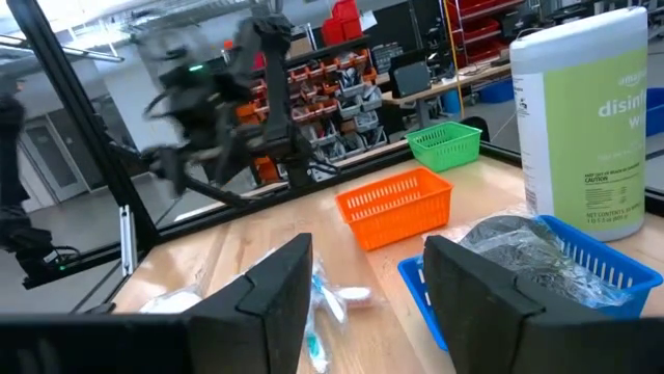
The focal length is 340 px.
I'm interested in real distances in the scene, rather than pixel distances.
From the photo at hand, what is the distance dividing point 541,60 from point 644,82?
89mm

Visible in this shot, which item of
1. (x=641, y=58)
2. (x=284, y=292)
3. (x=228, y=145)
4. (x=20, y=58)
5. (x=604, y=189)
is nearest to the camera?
(x=284, y=292)

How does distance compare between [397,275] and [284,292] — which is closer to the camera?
[284,292]

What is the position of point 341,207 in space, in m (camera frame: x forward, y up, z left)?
(0.521, -0.028, -0.013)

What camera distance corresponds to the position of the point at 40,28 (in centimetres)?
60.8

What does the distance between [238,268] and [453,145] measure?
44.7 cm

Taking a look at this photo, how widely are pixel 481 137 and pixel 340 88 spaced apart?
167.5cm

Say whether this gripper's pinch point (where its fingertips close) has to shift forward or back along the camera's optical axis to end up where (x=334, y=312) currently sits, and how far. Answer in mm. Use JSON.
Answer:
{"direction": "forward", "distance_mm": 222}

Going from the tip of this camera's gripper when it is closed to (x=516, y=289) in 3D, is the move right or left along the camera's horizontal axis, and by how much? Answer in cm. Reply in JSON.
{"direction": "right", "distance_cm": 2.6}

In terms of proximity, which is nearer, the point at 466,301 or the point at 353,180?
the point at 466,301

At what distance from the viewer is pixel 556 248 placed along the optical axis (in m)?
0.27

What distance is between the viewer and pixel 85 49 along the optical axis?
3.99 m

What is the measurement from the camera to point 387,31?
396.3 centimetres

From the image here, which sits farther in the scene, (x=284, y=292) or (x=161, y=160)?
(x=161, y=160)

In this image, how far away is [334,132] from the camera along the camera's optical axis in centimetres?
240.2

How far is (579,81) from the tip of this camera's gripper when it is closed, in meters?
0.30

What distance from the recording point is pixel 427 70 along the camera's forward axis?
2.29 metres

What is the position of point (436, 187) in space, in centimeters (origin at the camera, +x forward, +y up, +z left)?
(48.9, 0.3, -14.9)

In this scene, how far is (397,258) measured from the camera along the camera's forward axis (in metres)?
0.43

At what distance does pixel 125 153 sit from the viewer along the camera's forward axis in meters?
0.69

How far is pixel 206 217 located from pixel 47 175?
15.112 feet

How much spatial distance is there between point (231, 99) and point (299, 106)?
1.87 m

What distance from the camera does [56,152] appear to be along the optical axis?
13.174 feet

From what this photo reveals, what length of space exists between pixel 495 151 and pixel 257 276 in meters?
0.66

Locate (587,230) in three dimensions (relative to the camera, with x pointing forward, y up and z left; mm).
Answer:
(344, -42, -263)

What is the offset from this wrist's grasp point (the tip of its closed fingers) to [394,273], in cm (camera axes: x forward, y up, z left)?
(28.7, -8.1, -6.2)

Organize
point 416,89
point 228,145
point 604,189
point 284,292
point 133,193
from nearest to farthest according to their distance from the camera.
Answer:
1. point 284,292
2. point 604,189
3. point 228,145
4. point 133,193
5. point 416,89
